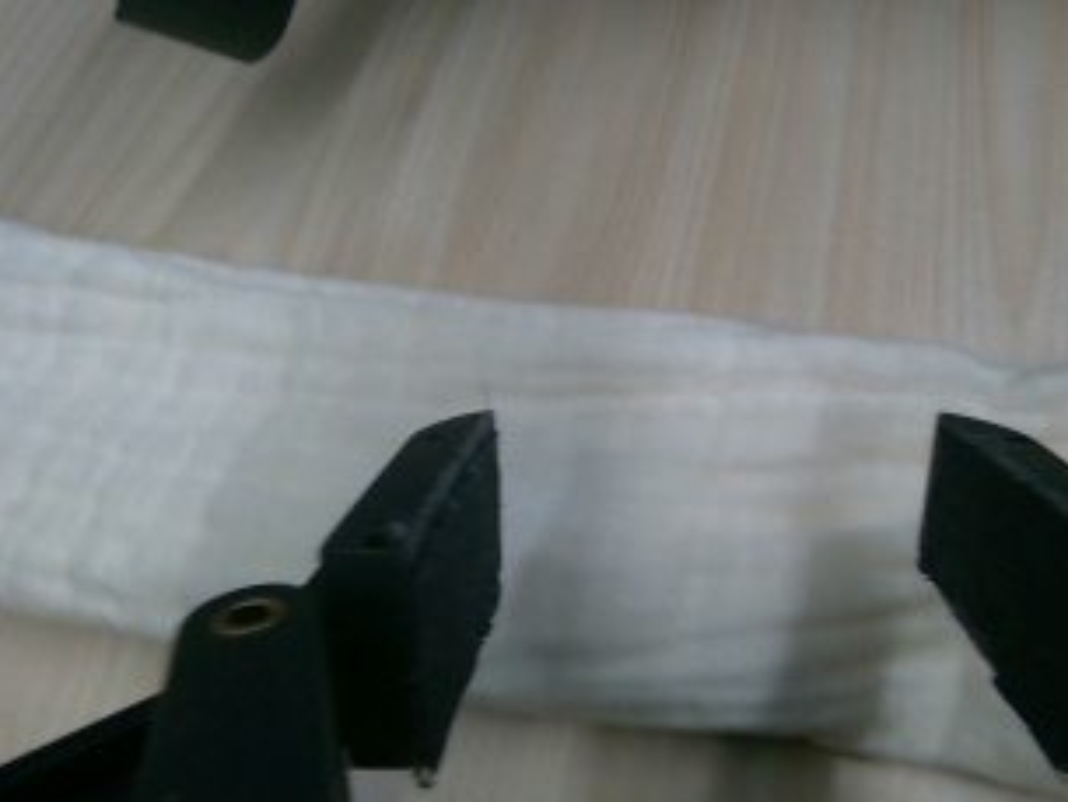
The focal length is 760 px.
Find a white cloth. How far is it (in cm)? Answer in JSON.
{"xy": [166, 404], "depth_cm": 15.0}
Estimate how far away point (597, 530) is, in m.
0.138
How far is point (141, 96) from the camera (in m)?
0.189
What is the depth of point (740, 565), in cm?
13.5
